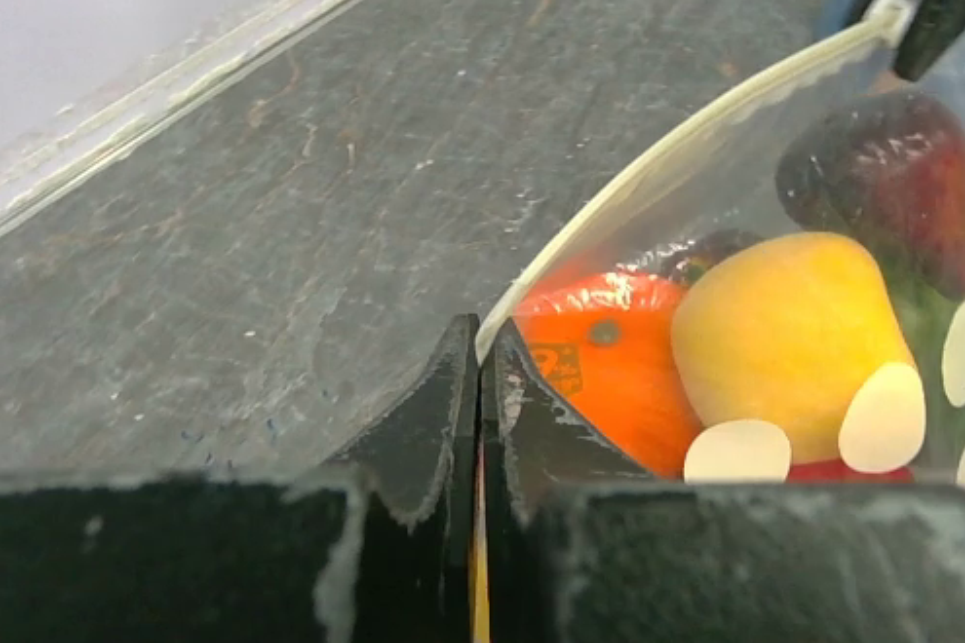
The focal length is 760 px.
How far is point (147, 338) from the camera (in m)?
0.447
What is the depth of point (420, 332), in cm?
42.5
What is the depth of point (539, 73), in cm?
58.5
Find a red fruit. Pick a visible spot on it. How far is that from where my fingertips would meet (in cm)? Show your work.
Where the fingertips would meet: pixel (481, 331), depth: about 14.9 cm
Red fruit: pixel (878, 174), depth: about 19.4 cm
Ahead = object depth - fingertip depth = 19.4 - 14.9 = 4.5 cm
Right of the fingertips: about 10.1 cm
Down from the fingertips: about -3.4 cm
Total distance = sqrt(ahead^2 + right^2 + down^2) = sqrt(4.5^2 + 10.1^2 + (-3.4)^2) = 11.6 cm
